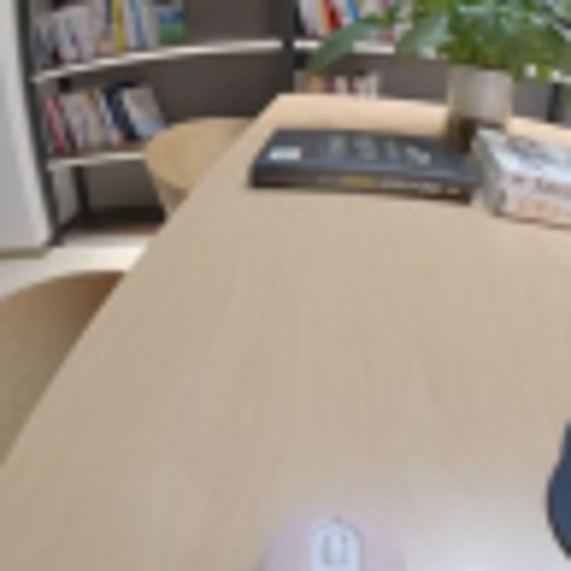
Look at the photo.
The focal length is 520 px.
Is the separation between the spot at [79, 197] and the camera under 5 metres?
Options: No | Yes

Yes

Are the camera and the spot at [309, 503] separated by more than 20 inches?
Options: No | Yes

No

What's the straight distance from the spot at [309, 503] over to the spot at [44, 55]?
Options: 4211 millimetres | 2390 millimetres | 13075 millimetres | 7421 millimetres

2390 millimetres

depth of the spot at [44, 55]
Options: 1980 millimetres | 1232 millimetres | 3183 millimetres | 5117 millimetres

1980 millimetres

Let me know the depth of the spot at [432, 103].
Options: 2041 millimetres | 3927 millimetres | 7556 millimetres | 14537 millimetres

2041 millimetres

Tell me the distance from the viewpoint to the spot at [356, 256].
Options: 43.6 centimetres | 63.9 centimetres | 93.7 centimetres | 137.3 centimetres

43.6 centimetres

